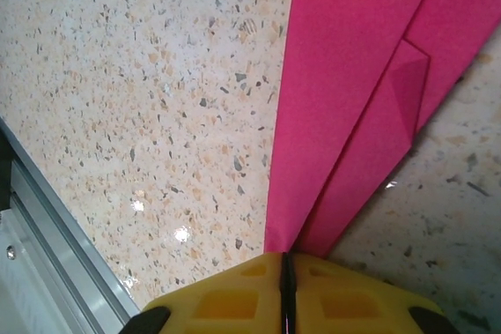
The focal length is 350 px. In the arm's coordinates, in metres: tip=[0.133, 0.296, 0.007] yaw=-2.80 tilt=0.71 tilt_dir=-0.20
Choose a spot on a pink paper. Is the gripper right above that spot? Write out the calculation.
Pink paper: at (382, 137)
Spot straight below the gripper: (292, 268)
Error right in the picture ≈ 0.026 m
Error up in the picture ≈ 0.037 m
Picture right, in the arm's axes = (cos(yaw), sin(yaw)) = (cos(-2.80), sin(-2.80)) = (-0.942, -0.335)
Picture up, in the arm's axes = (-sin(yaw), cos(yaw)) = (0.335, -0.942)
Move = error right * picture right + error up * picture up = 0.026 * (-0.942, -0.335) + 0.037 * (0.335, -0.942) = (-0.012, -0.044) m
Target = tip + move = (0.133, 0.296) + (-0.012, -0.044) = (0.121, 0.252) m
Distance to move = sqrt((-0.012)^2 + (-0.044)^2) = 0.046 m
Lined up (within 0.02 m)? 0.046 >= 0.02, so no
